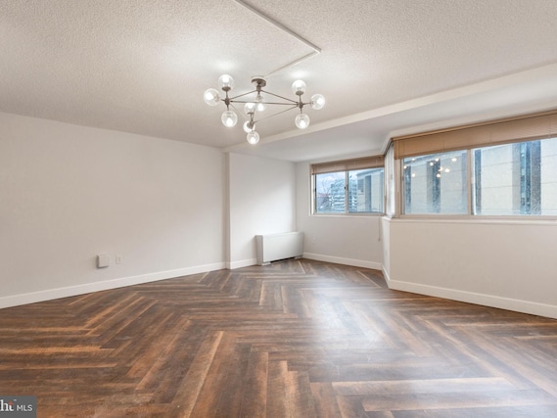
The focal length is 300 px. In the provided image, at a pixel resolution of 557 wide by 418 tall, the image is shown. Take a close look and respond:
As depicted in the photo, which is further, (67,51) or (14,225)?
(14,225)

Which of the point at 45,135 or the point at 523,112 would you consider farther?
the point at 45,135

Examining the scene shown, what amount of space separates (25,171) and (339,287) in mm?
4489

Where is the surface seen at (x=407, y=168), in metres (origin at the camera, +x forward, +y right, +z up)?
(4.39, 1.93, 0.60)

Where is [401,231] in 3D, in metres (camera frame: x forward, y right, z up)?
(4.27, 1.79, -0.33)

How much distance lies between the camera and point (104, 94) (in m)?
3.12

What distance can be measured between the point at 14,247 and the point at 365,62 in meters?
4.55

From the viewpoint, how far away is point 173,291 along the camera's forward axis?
4.32m

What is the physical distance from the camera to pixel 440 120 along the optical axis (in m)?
3.78

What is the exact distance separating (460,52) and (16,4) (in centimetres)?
297

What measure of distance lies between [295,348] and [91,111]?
11.7 feet

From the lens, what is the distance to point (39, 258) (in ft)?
12.8

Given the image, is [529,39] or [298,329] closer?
[529,39]

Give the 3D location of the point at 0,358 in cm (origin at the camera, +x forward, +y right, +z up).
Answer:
(238, -221, -119)

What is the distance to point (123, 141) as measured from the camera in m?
4.64

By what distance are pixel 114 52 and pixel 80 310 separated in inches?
114

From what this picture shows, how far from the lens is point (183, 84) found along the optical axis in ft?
9.35

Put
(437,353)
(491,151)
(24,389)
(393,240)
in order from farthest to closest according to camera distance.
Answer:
1. (393,240)
2. (491,151)
3. (437,353)
4. (24,389)

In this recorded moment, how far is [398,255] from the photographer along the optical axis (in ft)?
14.1

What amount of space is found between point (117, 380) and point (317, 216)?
515 centimetres

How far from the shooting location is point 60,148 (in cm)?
409

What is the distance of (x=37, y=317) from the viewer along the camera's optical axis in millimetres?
3300

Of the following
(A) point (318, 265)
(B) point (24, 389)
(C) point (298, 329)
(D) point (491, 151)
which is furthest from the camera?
(A) point (318, 265)
